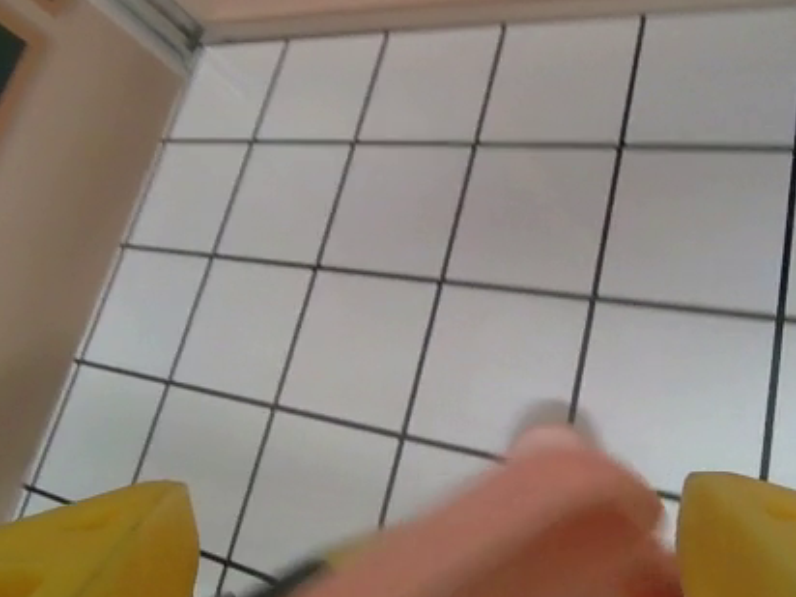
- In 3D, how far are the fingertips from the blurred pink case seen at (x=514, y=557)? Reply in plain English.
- Straight-line range from the fingertips to the blurred pink case seen at (x=514, y=557): 1.1 centimeters.
